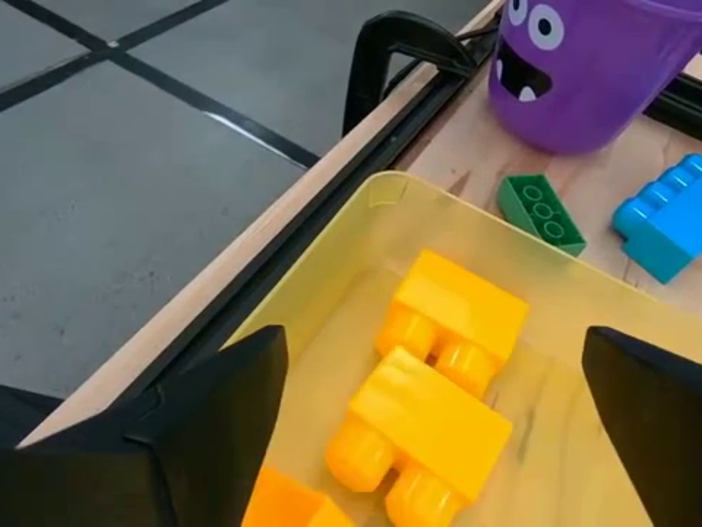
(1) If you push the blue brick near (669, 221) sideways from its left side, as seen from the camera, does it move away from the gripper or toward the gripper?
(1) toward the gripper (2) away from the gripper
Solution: 2
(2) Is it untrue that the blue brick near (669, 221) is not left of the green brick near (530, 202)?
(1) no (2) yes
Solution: 1
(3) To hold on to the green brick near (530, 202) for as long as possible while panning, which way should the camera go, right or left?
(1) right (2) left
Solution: 1
